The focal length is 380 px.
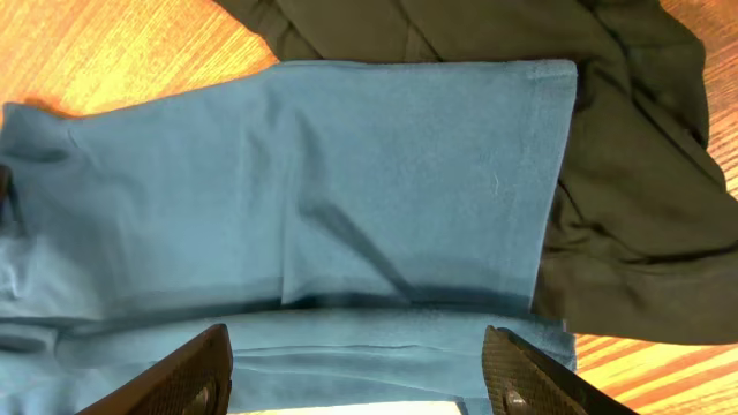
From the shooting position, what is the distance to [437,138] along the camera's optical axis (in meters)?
0.253

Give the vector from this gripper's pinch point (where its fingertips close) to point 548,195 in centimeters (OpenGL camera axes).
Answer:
(11.3, 4.2, -13.5)

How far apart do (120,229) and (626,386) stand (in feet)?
1.538

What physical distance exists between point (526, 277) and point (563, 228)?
39 millimetres

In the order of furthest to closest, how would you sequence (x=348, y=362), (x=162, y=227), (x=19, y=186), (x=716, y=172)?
(x=19, y=186)
(x=162, y=227)
(x=348, y=362)
(x=716, y=172)

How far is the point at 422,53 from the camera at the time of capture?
0.239 metres

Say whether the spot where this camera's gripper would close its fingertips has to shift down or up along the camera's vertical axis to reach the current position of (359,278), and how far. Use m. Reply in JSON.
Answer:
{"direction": "down", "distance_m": 0.024}

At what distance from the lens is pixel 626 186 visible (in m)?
0.219

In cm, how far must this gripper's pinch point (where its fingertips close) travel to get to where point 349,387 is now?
25.2

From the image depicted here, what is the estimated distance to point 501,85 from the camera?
0.225 meters

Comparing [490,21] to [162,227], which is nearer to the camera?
[490,21]

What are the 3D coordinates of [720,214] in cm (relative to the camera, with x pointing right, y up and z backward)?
(20.0, -0.5, -20.9)

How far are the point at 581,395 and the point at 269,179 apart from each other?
293 mm

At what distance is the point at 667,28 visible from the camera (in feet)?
0.659

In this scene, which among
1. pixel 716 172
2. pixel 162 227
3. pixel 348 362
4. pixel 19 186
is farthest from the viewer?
pixel 19 186

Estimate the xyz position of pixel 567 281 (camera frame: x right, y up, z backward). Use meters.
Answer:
(0.133, -0.050, -0.245)

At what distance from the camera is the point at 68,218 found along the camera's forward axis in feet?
1.350

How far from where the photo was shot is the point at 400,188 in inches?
11.19

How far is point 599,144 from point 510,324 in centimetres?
12.2

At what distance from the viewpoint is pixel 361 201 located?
0.298 meters

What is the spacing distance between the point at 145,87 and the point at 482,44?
30.8 cm

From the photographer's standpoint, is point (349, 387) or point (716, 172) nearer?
point (716, 172)

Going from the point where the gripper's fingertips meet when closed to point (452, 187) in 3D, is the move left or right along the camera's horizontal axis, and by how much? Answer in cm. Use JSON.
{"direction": "right", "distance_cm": 6.1}

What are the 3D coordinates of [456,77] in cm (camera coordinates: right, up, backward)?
(5.7, 8.0, -23.3)

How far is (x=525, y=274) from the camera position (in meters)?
0.245

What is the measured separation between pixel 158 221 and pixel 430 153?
0.280m

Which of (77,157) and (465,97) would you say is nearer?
(465,97)
